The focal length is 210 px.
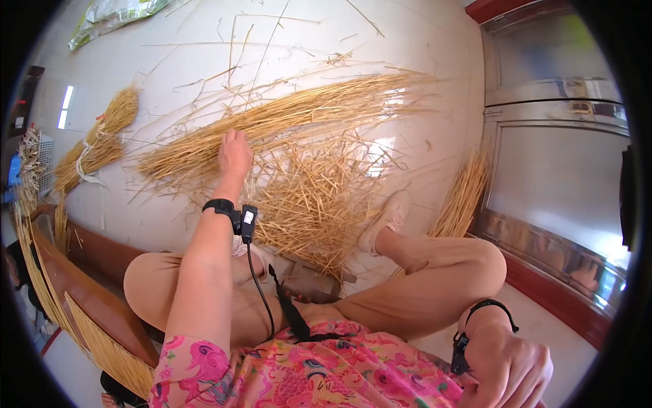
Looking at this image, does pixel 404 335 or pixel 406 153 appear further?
pixel 406 153

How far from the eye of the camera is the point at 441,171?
66.9cm

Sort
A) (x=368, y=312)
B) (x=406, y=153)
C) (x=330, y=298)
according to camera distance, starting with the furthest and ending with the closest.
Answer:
1. (x=406, y=153)
2. (x=330, y=298)
3. (x=368, y=312)

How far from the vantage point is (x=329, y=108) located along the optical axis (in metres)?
0.55

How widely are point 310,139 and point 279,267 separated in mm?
415

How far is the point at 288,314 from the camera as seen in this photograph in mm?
368

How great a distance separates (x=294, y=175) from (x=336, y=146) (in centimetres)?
15.0

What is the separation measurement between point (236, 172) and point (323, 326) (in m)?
0.35

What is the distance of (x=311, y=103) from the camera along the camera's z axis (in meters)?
0.54

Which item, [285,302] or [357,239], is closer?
[285,302]

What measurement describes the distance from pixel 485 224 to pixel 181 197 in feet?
3.55

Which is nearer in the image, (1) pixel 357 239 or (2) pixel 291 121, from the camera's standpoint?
(2) pixel 291 121

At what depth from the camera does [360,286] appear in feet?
2.35

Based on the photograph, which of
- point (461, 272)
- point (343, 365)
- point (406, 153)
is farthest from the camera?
point (406, 153)

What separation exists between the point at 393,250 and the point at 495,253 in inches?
10.39

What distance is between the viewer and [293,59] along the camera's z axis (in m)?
0.54

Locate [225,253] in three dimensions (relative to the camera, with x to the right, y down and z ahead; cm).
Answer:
(-14.2, 8.4, 28.8)

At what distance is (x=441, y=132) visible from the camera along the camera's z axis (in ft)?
2.11

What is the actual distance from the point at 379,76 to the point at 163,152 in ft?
2.33

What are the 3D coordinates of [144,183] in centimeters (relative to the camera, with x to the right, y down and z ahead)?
(-59.1, -5.2, 52.6)

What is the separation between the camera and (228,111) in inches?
21.11

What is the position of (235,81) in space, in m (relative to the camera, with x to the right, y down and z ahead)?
(-0.251, -0.353, 0.524)

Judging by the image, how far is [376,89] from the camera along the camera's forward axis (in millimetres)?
573
